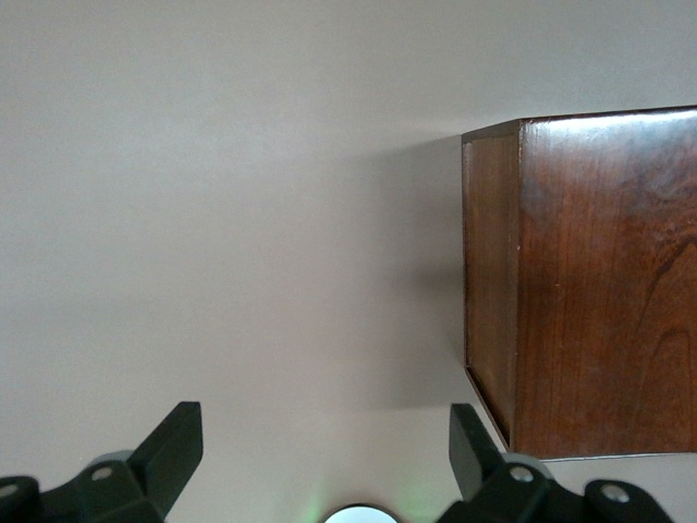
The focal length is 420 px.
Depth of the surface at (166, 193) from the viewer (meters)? Estimated at 0.592 m.
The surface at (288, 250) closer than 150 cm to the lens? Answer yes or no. Yes
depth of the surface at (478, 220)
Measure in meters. About 0.511 m from the camera.
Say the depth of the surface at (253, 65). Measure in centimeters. Approximately 55.0 cm.
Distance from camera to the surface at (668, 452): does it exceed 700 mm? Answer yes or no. No
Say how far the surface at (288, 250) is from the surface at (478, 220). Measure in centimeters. The distance is about 26.5 cm.
